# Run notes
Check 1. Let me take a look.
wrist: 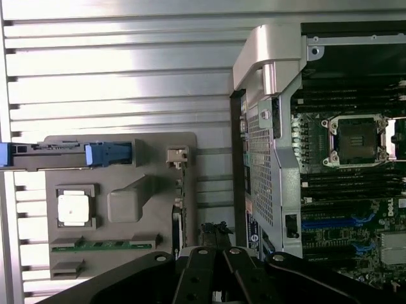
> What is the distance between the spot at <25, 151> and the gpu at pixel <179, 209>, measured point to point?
That's roughly 0.168m.
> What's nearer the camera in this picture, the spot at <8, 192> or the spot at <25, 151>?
The spot at <25, 151> is closer to the camera.
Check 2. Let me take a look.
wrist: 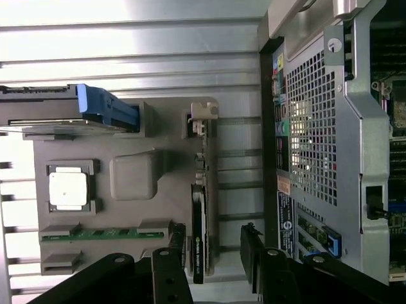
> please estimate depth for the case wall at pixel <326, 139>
The camera is 0.185m from the case wall at pixel <326, 139>.
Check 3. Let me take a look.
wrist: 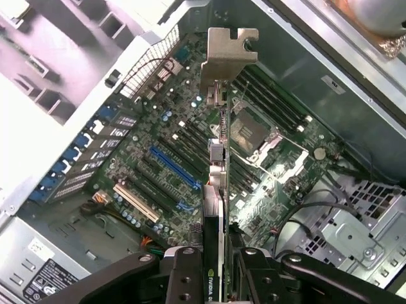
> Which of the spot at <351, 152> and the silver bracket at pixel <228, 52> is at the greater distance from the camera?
The spot at <351, 152> is deeper.
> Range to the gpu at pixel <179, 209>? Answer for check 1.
0.303m or so.
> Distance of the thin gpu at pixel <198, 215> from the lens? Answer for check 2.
Maybe 0.232m.
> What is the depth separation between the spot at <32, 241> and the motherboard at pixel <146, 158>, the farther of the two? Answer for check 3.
Roughly 0.143m farther from the camera.
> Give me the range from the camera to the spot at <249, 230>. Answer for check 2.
That's 0.147m.
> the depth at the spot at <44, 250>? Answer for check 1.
It's 0.372m away.
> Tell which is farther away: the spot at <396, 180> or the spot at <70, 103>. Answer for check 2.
The spot at <396, 180> is farther.
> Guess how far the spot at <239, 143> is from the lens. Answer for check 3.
About 0.405m.
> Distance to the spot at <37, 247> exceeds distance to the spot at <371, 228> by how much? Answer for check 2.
Around 0.166m deeper.
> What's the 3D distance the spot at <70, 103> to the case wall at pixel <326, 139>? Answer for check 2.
Looks like 0.175m.
